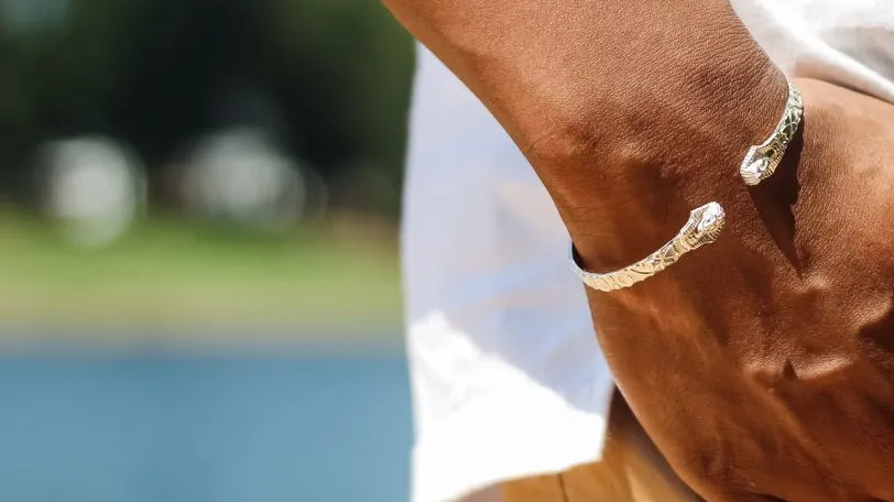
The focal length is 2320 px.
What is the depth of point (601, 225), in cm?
55.9
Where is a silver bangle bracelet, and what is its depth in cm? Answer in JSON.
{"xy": [708, 211], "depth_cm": 54.8}
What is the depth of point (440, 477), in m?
0.651
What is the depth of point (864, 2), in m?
0.590
